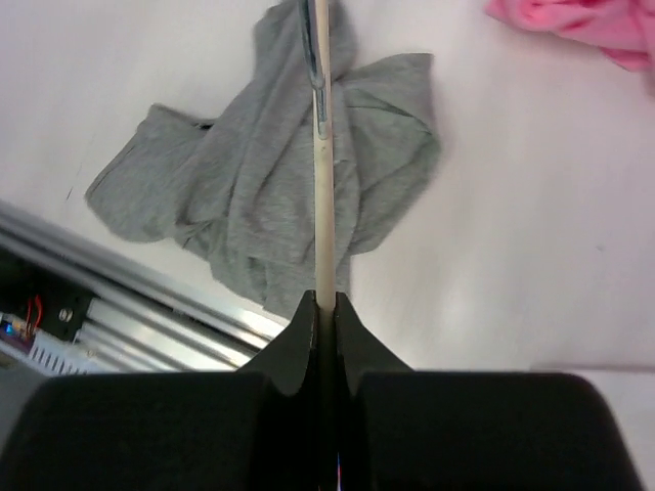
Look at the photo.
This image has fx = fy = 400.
[INFO] sensor-to-spot at pixel (331,322) distance: 11.5 cm
[INFO] the spot at pixel (43,143) ↔ the spot at pixel (331,322) distance: 56.5 cm
[INFO] the spot at pixel (343,317) range from camera: 11.7 cm
